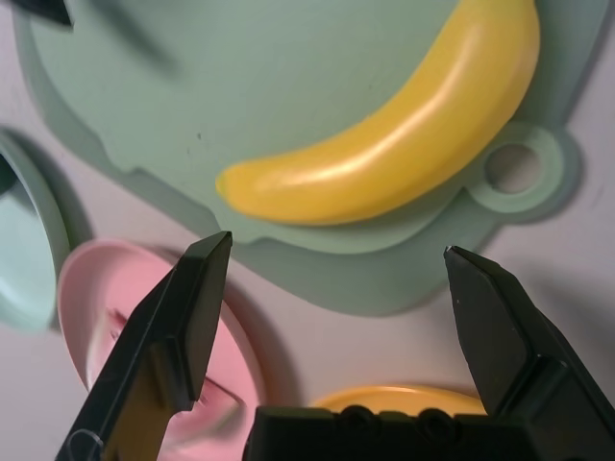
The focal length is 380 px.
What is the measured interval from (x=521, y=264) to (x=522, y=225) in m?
0.017

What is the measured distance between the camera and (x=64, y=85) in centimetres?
27.9

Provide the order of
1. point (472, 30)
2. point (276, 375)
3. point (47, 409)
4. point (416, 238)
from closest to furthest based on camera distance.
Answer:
point (472, 30)
point (416, 238)
point (276, 375)
point (47, 409)

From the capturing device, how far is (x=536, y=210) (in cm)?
15.3

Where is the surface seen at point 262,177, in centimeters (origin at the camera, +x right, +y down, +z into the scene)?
(-2.1, -2.6, 17.6)

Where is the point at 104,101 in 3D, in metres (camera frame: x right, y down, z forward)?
(-0.141, -0.092, 0.262)

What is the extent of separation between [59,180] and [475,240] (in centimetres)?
32.2

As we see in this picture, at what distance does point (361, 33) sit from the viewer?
0.166 metres

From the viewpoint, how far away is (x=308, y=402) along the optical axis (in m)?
0.247

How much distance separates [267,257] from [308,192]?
0.079 m

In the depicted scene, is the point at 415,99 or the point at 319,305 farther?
the point at 319,305

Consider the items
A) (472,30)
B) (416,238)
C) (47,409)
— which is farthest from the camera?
(47,409)

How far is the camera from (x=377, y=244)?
19.1cm

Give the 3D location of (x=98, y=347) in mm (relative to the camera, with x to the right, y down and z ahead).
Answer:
(-180, 99, 326)

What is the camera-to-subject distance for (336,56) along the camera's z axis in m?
0.175

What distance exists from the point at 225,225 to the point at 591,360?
0.647 ft

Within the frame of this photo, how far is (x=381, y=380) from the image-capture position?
21.4cm

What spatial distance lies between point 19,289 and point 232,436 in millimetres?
278

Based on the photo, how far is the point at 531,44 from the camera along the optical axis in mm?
119

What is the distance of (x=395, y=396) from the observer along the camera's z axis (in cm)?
19.9

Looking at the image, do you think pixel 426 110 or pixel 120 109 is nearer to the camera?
pixel 426 110

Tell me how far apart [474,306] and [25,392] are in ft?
1.879
